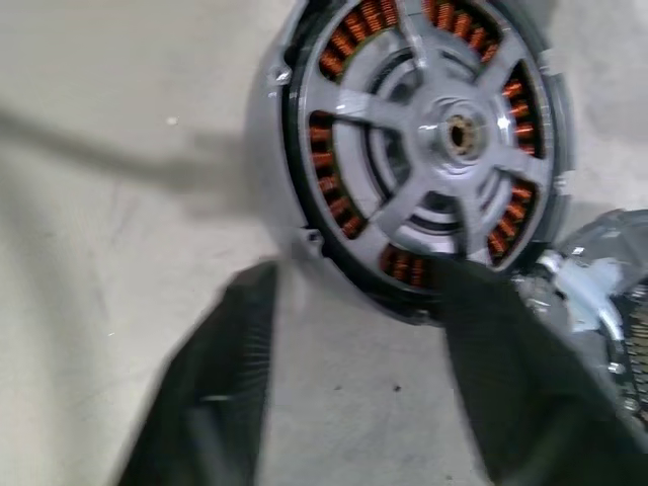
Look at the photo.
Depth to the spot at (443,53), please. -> 10.0 centimeters.
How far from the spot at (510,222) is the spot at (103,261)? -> 10.5 centimeters.
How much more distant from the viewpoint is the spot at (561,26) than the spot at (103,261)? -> 6.2 centimeters.
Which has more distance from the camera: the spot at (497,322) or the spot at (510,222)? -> The spot at (510,222).
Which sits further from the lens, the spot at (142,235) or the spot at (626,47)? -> The spot at (626,47).
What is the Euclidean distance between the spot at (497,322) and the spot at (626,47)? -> 16.9 centimeters.
